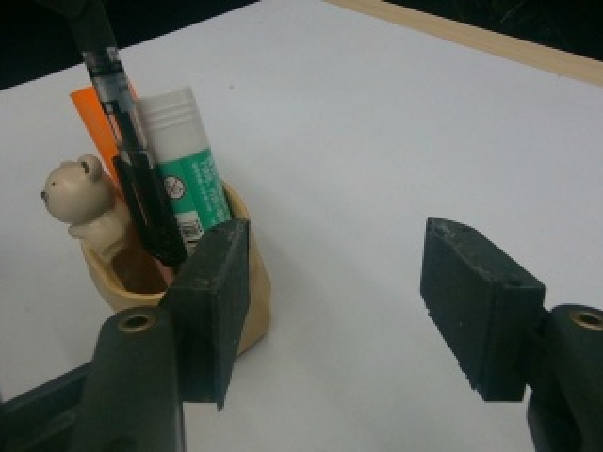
Question: Would you say the black pen is behind pixel <415, 19>, depth-wise, from the camera's view?
Answer: nope

Question: How far is pixel <255, 432> to the glue stick at <185, 161> in inches? A rough figure will do.
Answer: ~5 inches

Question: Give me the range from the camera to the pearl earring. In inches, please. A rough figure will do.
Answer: not found

Question: How far into the scene is pixel <588, 81>, counting from the camera in inches? A rough figure will do.
Answer: ~15 inches

